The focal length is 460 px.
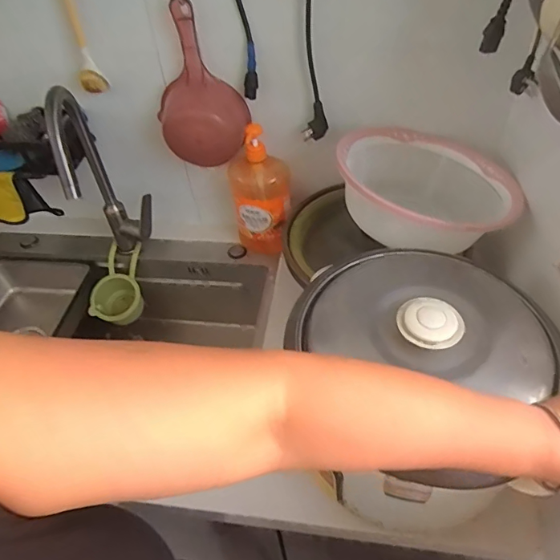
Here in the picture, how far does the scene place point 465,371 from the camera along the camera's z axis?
471 mm

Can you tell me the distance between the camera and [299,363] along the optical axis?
320mm

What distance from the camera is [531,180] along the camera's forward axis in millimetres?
836

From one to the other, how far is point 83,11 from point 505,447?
3.107 feet

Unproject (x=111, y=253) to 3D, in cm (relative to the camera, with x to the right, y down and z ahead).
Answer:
(-36.5, -5.6, 100.5)

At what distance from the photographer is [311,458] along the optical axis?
326 mm

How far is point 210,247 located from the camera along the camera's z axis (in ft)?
3.233

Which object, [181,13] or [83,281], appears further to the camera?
[83,281]

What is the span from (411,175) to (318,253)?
0.228 m

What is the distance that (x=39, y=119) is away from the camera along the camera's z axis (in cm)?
87.7

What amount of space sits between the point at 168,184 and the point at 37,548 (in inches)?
32.18

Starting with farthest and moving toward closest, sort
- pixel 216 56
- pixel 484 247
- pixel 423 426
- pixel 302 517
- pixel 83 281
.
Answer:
pixel 83 281
pixel 216 56
pixel 484 247
pixel 302 517
pixel 423 426

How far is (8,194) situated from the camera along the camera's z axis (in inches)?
33.04

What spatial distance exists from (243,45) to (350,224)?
14.41 inches

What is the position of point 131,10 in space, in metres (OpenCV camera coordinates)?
(-0.283, -0.516, 0.887)

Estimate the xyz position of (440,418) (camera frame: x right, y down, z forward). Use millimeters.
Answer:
(116, 100, 336)

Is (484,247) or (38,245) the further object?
(38,245)

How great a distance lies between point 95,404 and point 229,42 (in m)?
0.726

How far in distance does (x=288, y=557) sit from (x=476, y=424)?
103.5 cm

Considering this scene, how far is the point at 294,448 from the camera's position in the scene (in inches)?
12.50

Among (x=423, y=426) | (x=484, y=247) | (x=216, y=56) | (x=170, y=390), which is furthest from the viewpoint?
(x=216, y=56)

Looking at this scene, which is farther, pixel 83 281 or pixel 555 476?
pixel 83 281

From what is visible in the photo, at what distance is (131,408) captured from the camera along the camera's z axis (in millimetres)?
261
